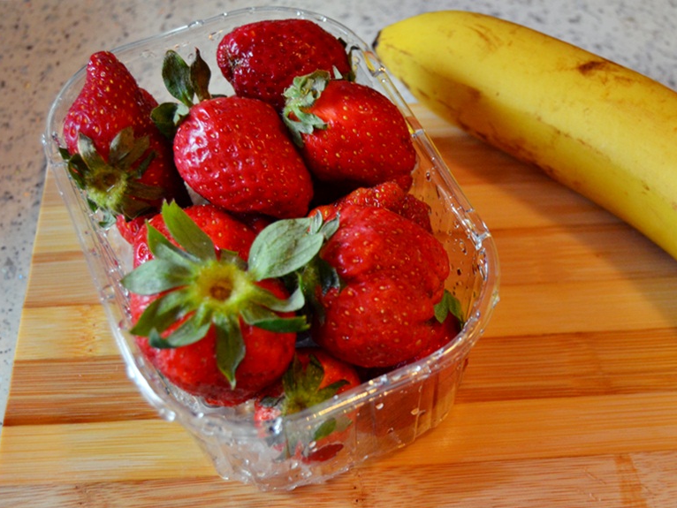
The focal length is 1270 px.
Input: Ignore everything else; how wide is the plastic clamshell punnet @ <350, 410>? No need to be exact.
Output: 13 centimetres.
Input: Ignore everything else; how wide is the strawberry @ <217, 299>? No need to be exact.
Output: 6 centimetres.
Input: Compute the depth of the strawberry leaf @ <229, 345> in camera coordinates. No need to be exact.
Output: 36 centimetres.
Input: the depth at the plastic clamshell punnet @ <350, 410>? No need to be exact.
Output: 39 centimetres.
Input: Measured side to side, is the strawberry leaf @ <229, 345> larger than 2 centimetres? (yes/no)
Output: No.
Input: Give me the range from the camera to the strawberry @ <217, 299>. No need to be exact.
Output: 36 centimetres.
